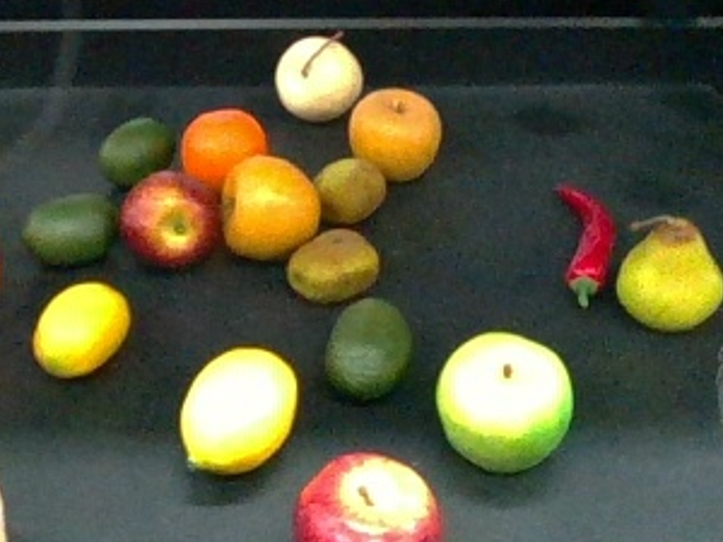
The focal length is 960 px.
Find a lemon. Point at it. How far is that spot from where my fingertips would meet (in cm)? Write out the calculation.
Where the fingertips would meet: pixel (318, 377), depth ≈ 10.0 cm
Lemon: pixel (239, 401), depth ≈ 58.4 cm
Ahead = object depth - fingertip depth = 58.4 - 10.0 = 48.4 cm
Right of the fingertips ≈ -1.0 cm
Down from the fingertips ≈ 12.3 cm
Total distance = √(ahead² + right² + down²) = √(48.4² + (-1.0)² + 12.3²) = 49.9 cm
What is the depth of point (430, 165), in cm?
91.9
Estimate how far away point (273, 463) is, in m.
0.61
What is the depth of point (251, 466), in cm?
58.8
